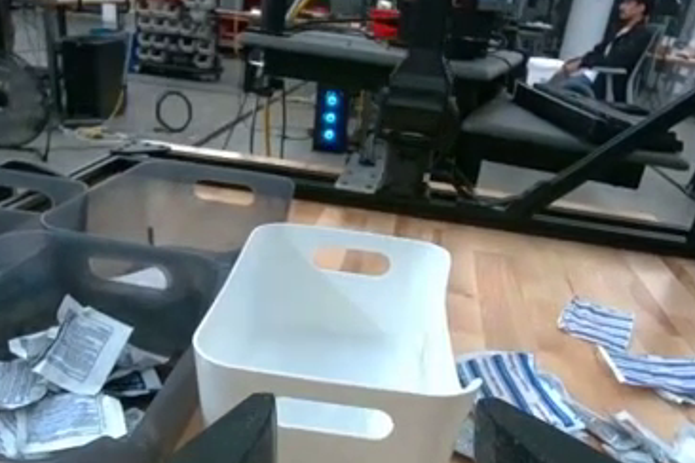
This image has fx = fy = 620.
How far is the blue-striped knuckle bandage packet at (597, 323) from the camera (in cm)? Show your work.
True span ≈ 5.9 cm
Edge pixels: (563, 312), (631, 334)
Span in pixels = √((631 − 563)² + (334 − 312)²) = 71 px
Distance = focal length × true span / span in pixels = 620 × 5.9 / 71 = 51.5 cm
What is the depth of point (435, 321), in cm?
40.2
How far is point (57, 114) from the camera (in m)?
3.626
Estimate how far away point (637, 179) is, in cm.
84.0
